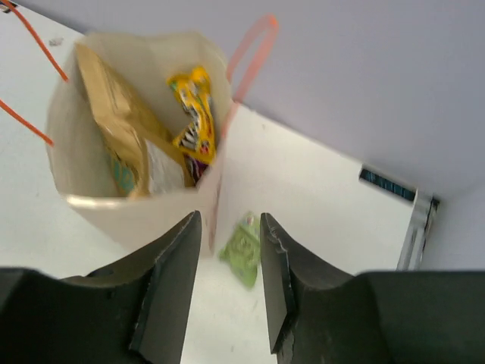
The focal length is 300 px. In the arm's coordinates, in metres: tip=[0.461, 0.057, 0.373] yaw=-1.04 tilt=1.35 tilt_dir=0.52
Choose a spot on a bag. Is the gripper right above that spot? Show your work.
Bag: at (129, 212)
Spot straight below the gripper: (219, 296)
Gap right in the image: about -0.086 m
Gap up in the image: about 0.043 m
Image right, in the arm's axes = (cos(yaw), sin(yaw)) = (cos(-1.04), sin(-1.04)) = (0.506, -0.862)
Image up, in the arm's axes = (-sin(yaw), cos(yaw)) = (0.862, 0.506)
Move = gap right * image right + gap up * image up = -0.086 * (0.506, -0.862) + 0.043 * (0.862, 0.506) = (-0.006, 0.096) m
Target = tip + move = (0.461, 0.057) + (-0.006, 0.096) = (0.455, 0.153) m
Distance to move = sqrt((-0.006)^2 + 0.096^2) = 0.096 m
Lined up (within 0.02 m)? 0.096 >= 0.02, so no
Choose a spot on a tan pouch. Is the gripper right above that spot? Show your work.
Tan pouch: at (114, 114)
Spot straight below the gripper: (219, 296)
Gap right in the image: about -0.122 m
Gap up in the image: about 0.154 m
Image right, in the arm's axes = (cos(yaw), sin(yaw)) = (cos(-1.04), sin(-1.04)) = (0.506, -0.862)
Image up, in the arm's axes = (-sin(yaw), cos(yaw)) = (0.862, 0.506)
Move = gap right * image right + gap up * image up = -0.122 * (0.506, -0.862) + 0.154 * (0.862, 0.506) = (0.071, 0.183) m
Target = tip + move = (0.461, 0.057) + (0.071, 0.183) = (0.532, 0.240) m
Distance to move = sqrt(0.071^2 + 0.183^2) = 0.196 m
Lined up (within 0.02 m)? 0.196 >= 0.02, so no
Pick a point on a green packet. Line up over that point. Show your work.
Green packet: at (242, 246)
Spot straight below the gripper: (219, 296)
Gap right in the image: about 0.034 m
Gap up in the image: about 0.076 m
Image right, in the arm's axes = (cos(yaw), sin(yaw)) = (cos(-1.04), sin(-1.04)) = (0.506, -0.862)
Image up, in the arm's axes = (-sin(yaw), cos(yaw)) = (0.862, 0.506)
Move = gap right * image right + gap up * image up = 0.034 * (0.506, -0.862) + 0.076 * (0.862, 0.506) = (0.083, 0.009) m
Target = tip + move = (0.461, 0.057) + (0.083, 0.009) = (0.544, 0.066) m
Distance to move = sqrt(0.083^2 + 0.009^2) = 0.083 m
Lined up already (within 0.02 m)? 0.083 >= 0.02, so no
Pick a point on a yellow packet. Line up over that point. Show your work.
Yellow packet: at (195, 114)
Spot straight below the gripper: (219, 296)
Gap right in the image: about -0.042 m
Gap up in the image: about 0.197 m
Image right, in the arm's axes = (cos(yaw), sin(yaw)) = (cos(-1.04), sin(-1.04)) = (0.506, -0.862)
Image up, in the arm's axes = (-sin(yaw), cos(yaw)) = (0.862, 0.506)
Move = gap right * image right + gap up * image up = -0.042 * (0.506, -0.862) + 0.197 * (0.862, 0.506) = (0.149, 0.136) m
Target = tip + move = (0.461, 0.057) + (0.149, 0.136) = (0.610, 0.193) m
Distance to move = sqrt(0.149^2 + 0.136^2) = 0.202 m
Lined up already (within 0.02 m)? 0.202 >= 0.02, so no
